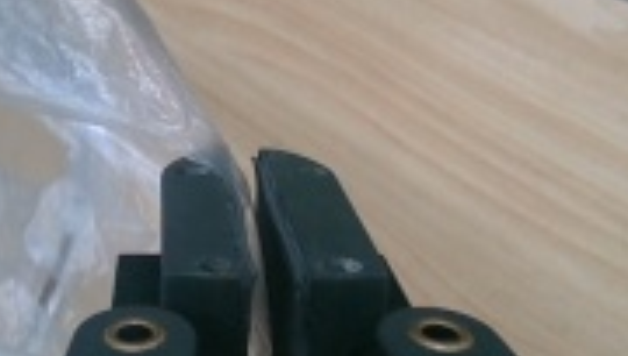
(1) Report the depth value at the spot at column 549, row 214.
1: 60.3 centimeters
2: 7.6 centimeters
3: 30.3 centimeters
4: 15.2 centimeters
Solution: 3
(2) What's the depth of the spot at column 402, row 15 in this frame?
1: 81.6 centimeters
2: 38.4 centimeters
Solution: 2
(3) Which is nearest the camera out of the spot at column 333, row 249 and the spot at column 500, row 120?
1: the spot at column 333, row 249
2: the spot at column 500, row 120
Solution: 1
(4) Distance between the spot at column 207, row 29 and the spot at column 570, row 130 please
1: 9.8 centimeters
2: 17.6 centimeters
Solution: 2
